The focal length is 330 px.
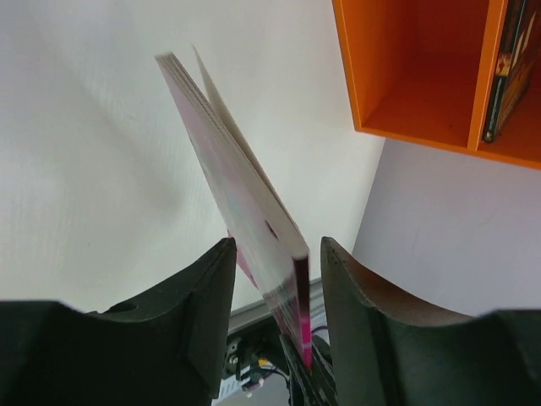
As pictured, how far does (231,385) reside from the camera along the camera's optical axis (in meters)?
0.50

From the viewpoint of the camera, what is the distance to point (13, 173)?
21.8 cm

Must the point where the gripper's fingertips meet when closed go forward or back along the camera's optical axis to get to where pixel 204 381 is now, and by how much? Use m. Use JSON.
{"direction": "back", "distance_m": 0.057}

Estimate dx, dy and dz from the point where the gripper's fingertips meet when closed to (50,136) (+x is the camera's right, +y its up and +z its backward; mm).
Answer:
(-157, 66, -78)

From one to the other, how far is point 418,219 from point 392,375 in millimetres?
673

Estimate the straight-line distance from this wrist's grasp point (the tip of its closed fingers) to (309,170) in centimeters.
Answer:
35.2

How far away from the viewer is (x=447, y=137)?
47.7 cm

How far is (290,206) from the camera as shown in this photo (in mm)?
482

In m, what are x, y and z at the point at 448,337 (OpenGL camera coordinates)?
(0.023, -0.018, -0.043)

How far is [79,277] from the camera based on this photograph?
27.5 centimetres

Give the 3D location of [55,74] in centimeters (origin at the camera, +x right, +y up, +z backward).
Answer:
(-14.7, 8.6, -21.8)

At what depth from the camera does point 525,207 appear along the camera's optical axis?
0.56 m

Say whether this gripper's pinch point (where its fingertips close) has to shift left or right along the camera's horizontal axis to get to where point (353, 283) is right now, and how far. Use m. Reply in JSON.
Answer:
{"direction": "right", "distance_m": 0.021}

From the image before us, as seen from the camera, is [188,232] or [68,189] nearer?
[68,189]

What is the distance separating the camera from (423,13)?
0.57 metres

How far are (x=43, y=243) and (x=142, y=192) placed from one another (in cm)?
8.4

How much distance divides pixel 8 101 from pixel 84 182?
0.07 metres

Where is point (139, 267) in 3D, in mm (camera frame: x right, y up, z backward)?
(-131, -62, -317)

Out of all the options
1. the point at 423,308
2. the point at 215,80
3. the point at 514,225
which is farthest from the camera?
the point at 514,225

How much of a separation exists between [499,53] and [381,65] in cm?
20.3

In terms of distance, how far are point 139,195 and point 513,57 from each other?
1.364ft

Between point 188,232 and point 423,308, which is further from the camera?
point 188,232

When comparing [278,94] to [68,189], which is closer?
[68,189]

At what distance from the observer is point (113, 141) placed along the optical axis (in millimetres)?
261

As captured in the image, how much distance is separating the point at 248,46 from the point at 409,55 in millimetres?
401

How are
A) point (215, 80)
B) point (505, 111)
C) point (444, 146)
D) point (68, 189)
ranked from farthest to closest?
1. point (444, 146)
2. point (505, 111)
3. point (215, 80)
4. point (68, 189)

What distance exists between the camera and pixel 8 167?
21.5 centimetres
